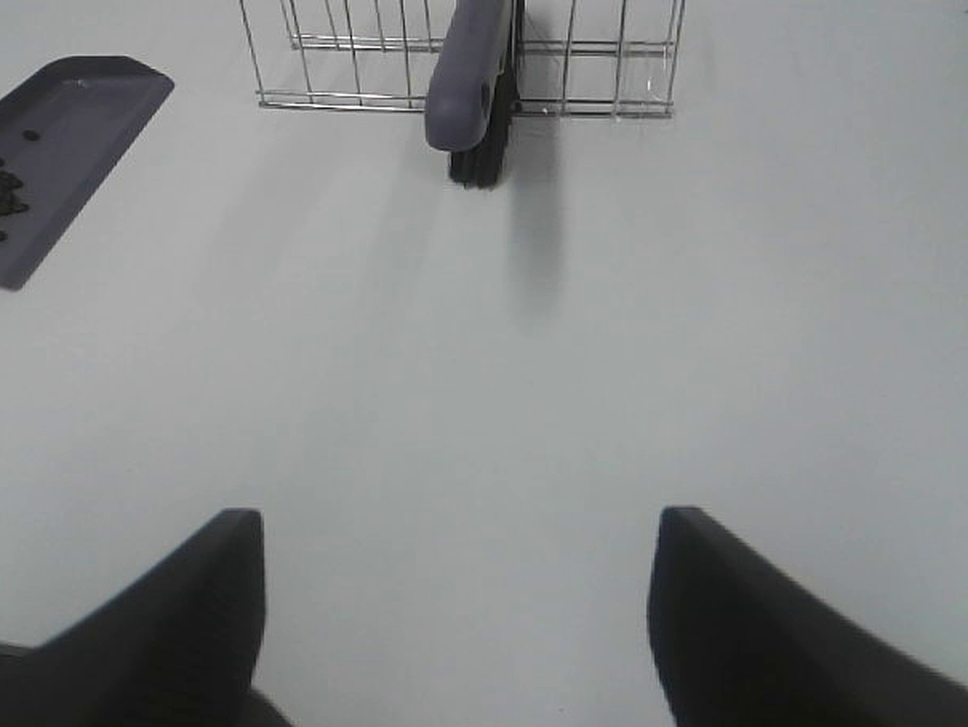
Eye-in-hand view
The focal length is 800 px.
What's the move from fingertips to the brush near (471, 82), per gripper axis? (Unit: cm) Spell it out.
right by one centimetre; up by six centimetres; forward by twenty-eight centimetres
